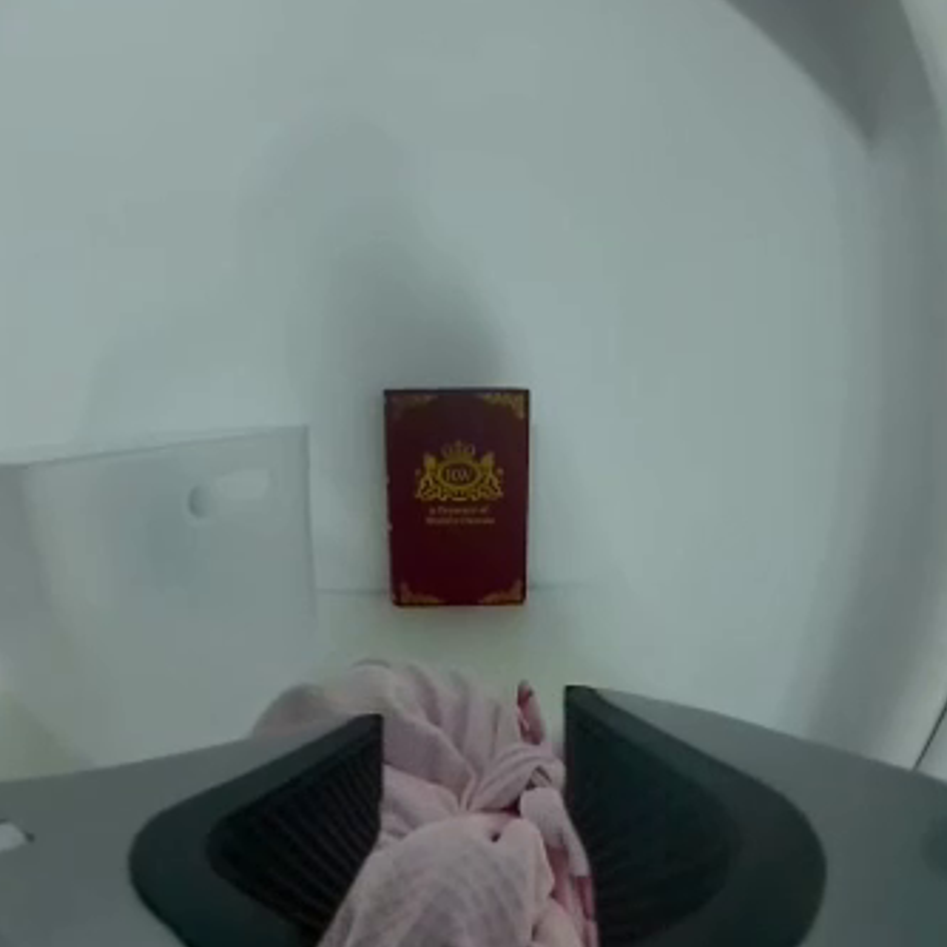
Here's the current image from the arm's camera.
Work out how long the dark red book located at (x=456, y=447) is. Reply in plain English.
It comes to about 26.6 centimeters.
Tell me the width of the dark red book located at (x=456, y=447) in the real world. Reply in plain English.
It measures about 16.9 centimeters.
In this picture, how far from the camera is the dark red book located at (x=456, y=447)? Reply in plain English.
It's roughly 49.9 centimeters from the lens.
